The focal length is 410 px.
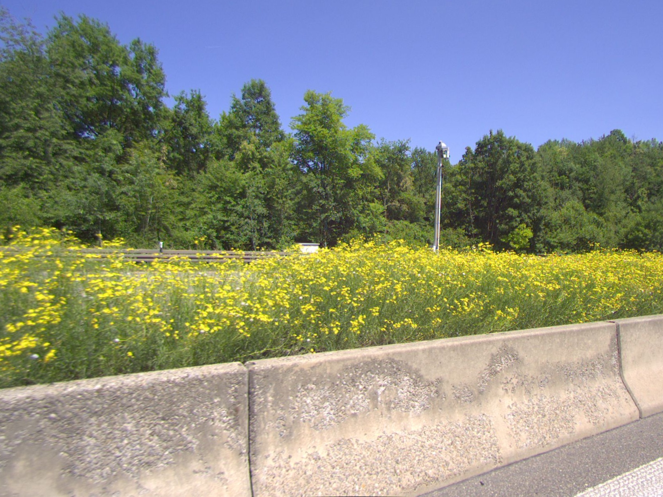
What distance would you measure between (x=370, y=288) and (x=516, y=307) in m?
1.82

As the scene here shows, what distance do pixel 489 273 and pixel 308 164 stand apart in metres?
33.0

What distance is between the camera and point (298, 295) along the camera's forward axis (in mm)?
2805

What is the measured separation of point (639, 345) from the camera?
12.7 feet

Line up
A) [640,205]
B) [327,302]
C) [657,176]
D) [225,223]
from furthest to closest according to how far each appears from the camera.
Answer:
[657,176] > [640,205] > [225,223] > [327,302]

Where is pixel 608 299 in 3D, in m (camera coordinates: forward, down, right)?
(3.92, 0.49, 2.79)

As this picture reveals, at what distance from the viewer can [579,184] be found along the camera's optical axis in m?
72.2

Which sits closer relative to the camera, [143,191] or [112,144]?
[143,191]

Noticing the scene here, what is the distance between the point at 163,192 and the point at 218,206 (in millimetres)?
5059

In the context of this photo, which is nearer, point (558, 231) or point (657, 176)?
point (558, 231)

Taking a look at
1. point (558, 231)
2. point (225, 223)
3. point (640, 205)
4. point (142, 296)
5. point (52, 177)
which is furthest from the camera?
point (640, 205)

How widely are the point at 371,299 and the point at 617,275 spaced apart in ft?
10.2

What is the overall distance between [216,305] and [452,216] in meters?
40.3

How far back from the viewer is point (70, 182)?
27.2m

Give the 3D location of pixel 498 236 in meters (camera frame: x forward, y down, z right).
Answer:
(35.29, -1.05, 14.85)

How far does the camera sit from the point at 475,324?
141 inches

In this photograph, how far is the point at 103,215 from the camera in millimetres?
23768

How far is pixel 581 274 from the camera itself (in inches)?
158

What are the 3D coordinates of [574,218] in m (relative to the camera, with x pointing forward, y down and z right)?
(38.66, -2.83, 23.98)

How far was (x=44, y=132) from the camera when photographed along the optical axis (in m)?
28.4

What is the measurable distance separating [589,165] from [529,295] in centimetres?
8703

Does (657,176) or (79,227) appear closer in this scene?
(79,227)

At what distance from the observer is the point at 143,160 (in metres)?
25.8
